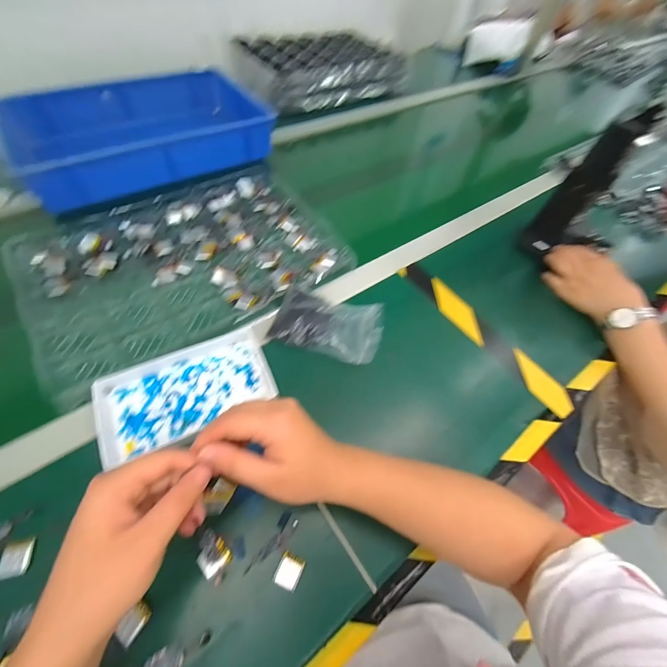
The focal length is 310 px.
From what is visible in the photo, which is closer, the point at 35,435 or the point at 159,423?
the point at 159,423

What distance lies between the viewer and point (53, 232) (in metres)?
0.491

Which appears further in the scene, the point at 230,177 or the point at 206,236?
the point at 230,177

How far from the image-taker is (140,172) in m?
0.542

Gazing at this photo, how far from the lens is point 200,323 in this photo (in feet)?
1.387

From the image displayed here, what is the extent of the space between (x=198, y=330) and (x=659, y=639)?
1.569ft

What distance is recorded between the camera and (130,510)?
0.662ft

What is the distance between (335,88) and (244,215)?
0.501m

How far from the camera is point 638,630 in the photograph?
19.0 centimetres

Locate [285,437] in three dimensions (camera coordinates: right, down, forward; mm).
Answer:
(-36, 78, 232)

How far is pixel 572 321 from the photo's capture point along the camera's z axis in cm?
49.0

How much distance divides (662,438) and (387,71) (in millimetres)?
987

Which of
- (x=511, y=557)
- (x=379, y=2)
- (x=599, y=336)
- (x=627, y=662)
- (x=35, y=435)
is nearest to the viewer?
(x=627, y=662)

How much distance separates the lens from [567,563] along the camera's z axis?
0.757ft

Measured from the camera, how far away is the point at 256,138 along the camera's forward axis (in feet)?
1.974

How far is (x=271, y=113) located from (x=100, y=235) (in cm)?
37.6

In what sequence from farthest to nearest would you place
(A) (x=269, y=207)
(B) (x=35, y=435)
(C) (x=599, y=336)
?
(A) (x=269, y=207), (C) (x=599, y=336), (B) (x=35, y=435)

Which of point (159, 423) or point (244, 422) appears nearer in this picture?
point (244, 422)

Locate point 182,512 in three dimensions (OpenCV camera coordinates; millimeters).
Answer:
(-101, 119, 207)

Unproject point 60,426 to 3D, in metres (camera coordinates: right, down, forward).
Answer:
(-0.359, 0.123, 0.408)

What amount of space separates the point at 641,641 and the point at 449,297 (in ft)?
1.249

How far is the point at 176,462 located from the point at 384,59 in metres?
1.035

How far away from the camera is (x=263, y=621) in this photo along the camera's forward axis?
0.918 ft
